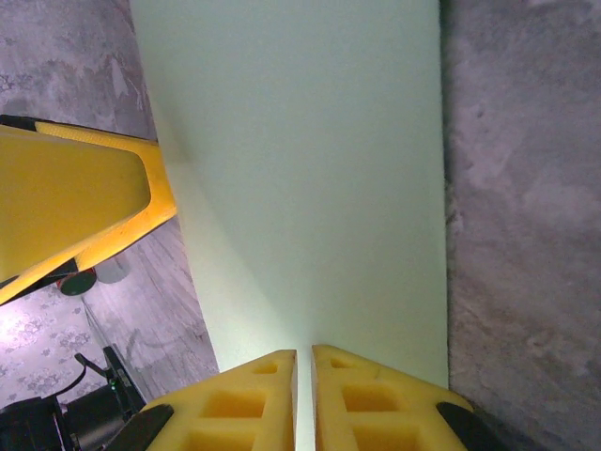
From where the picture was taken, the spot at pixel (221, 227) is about 0.115 meters away.
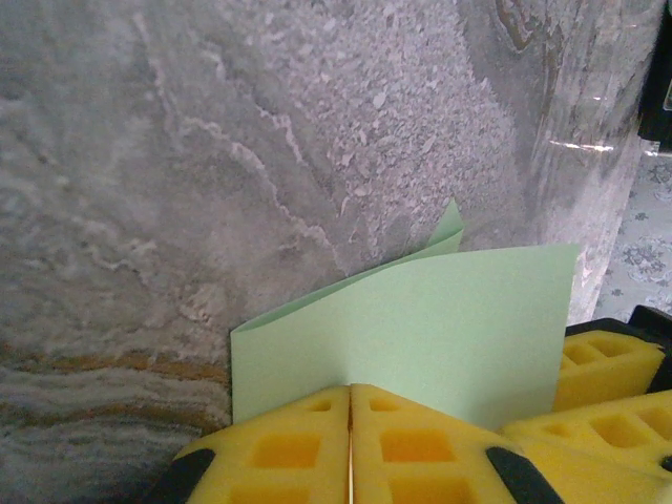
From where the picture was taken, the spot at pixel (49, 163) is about 0.041 meters away.
